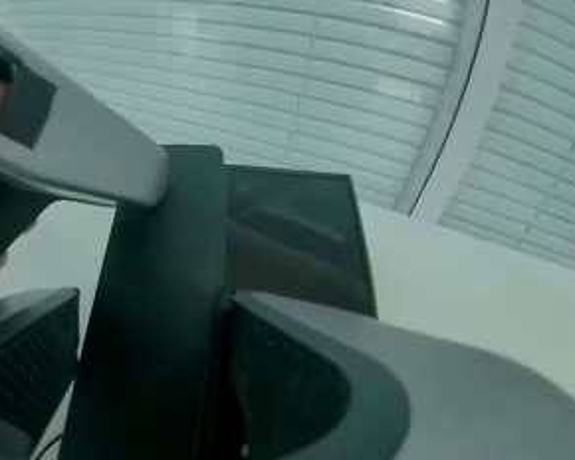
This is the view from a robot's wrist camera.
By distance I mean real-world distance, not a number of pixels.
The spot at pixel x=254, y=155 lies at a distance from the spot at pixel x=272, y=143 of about 30 millimetres.
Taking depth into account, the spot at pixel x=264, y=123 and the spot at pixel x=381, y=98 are 140 millimetres apart.
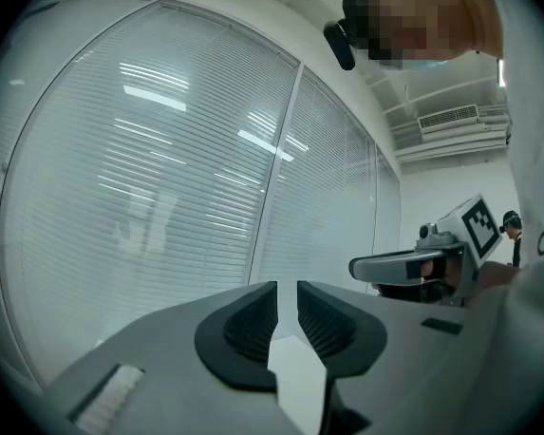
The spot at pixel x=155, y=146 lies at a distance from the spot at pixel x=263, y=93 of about 541 millimetres.
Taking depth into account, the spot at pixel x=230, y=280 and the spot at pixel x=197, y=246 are 173 millimetres apart.
